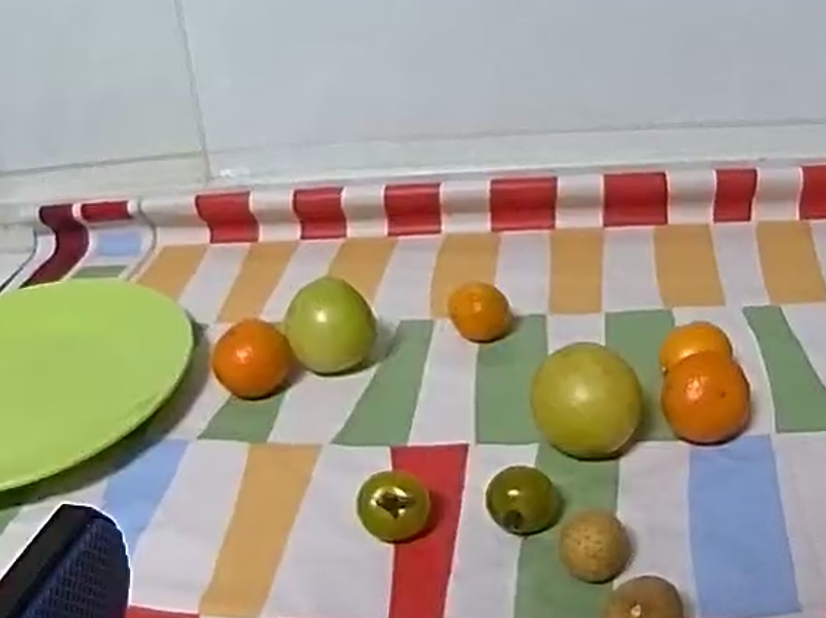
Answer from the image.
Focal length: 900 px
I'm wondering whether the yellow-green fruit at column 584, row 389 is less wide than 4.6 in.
Yes
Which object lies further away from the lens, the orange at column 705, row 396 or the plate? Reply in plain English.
Between the orange at column 705, row 396 and the plate, the more distant from the lens is the plate.
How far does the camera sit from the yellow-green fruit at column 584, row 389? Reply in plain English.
From the lens, the yellow-green fruit at column 584, row 389 is about 15.1 in away.
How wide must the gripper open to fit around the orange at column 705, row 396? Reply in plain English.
The estimated width of the orange at column 705, row 396 is 1.6 in.
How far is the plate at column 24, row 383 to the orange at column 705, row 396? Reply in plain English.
The orange at column 705, row 396 lies at a distance from the plate at column 24, row 383 of about 14.8 in.
